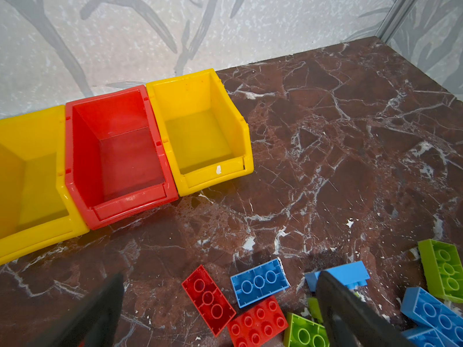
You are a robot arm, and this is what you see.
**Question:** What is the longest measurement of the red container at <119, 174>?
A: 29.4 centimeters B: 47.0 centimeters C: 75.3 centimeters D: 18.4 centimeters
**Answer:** D

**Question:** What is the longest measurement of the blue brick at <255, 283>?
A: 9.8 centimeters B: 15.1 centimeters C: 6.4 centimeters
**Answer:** C

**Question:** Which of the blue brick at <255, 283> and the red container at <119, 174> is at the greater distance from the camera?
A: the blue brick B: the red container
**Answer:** B

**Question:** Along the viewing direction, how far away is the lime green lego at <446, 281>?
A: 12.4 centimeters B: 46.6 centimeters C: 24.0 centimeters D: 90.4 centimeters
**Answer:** C

